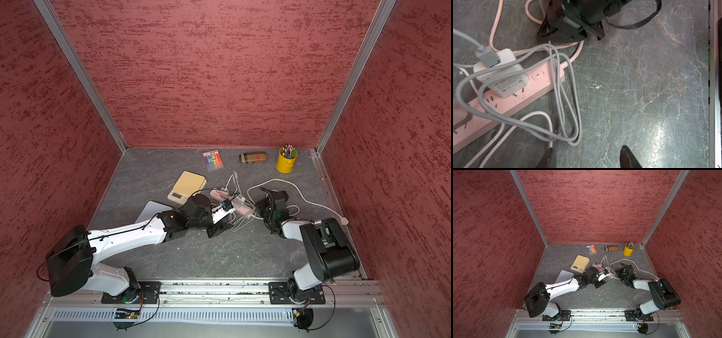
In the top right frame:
deeper of the white charger at (503,74) and the spot at pixel (494,19):
The spot at pixel (494,19)
which farther the spot at pixel (472,92) or the spot at pixel (697,35):
The spot at pixel (697,35)
the spot at pixel (616,116) depth (from camera):
0.244 m
which farther the spot at pixel (519,19) or the spot at pixel (543,138):
The spot at pixel (519,19)
the spot at pixel (566,71) camera depth:
0.270 m
true distance the spot at pixel (519,19) to the white charger at (503,74):
0.186 m
distance between the spot at pixel (616,116) and the spot at pixel (472,92):
0.246 m
